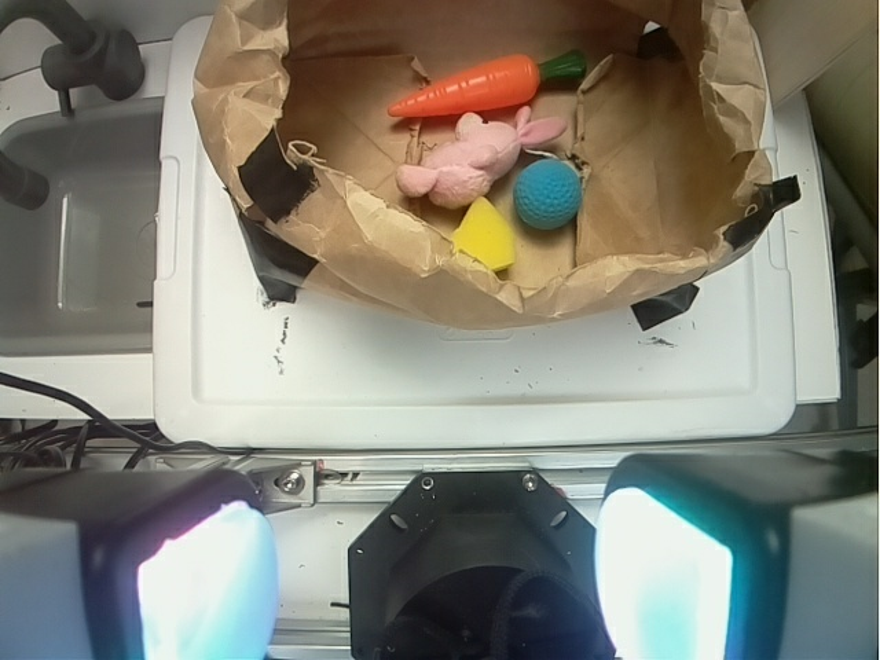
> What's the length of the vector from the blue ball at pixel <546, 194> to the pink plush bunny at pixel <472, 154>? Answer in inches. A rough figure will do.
2 inches
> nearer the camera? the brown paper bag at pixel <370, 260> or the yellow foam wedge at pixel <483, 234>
The brown paper bag
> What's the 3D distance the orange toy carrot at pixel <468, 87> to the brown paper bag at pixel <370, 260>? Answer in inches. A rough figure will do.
6 inches
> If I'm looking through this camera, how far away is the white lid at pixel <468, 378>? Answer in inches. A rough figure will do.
11 inches
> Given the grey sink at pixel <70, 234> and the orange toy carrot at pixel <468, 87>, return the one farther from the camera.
The grey sink
